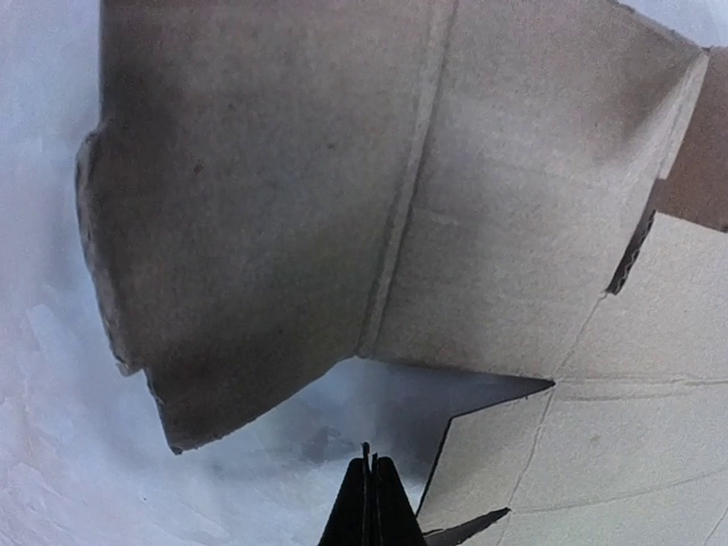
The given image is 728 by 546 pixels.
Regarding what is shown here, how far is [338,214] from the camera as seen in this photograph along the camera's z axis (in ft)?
0.30

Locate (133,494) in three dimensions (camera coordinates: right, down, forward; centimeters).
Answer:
(-7.9, 7.5, 10.7)

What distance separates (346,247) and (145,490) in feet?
0.34

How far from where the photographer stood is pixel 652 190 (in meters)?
0.09

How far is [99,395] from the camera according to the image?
0.322 feet

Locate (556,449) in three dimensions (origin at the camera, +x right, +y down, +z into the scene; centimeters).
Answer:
(6.2, 5.7, 11.2)

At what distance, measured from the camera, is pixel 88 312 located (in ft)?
0.30

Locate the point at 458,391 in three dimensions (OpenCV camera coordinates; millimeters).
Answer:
(25, 32, 104)

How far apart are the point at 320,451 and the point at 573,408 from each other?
3.07 inches

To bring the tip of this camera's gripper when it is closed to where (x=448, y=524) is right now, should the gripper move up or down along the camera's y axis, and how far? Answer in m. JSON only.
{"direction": "down", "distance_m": 0.034}

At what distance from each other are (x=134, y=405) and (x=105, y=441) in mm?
22

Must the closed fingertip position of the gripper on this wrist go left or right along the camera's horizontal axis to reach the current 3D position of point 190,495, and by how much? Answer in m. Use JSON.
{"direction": "left", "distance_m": 0.057}

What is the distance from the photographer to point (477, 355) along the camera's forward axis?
0.10 metres

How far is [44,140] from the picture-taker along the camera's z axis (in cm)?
8.2

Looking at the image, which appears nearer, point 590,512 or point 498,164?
point 498,164

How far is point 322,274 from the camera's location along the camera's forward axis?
0.313 feet

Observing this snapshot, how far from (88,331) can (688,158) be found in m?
0.18

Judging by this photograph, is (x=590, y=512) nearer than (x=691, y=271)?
No

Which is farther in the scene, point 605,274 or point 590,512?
point 590,512

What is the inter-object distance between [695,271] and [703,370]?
43 millimetres

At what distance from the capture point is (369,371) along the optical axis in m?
0.10

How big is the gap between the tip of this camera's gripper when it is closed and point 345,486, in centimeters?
1.8

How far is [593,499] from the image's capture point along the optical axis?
0.12 m

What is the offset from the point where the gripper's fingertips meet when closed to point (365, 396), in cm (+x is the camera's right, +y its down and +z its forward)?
(-0.1, -1.9, 0.8)
